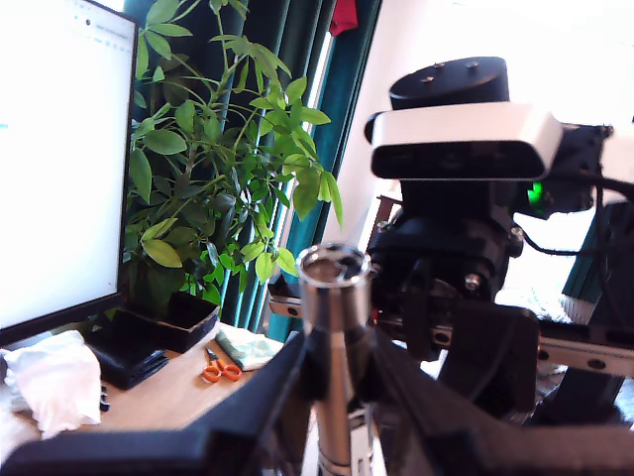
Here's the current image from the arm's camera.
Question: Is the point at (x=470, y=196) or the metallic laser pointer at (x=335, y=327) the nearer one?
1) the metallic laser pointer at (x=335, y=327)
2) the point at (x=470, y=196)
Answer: 1

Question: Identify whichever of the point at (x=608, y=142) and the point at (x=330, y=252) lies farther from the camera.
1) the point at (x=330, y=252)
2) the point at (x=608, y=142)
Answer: 2

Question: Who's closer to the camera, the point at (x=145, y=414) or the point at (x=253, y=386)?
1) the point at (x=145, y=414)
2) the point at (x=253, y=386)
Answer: 2

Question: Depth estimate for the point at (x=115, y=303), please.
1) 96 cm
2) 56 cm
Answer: 2

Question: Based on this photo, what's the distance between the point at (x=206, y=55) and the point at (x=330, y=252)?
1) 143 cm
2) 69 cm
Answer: 1

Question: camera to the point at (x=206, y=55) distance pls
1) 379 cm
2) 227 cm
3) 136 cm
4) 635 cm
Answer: 3

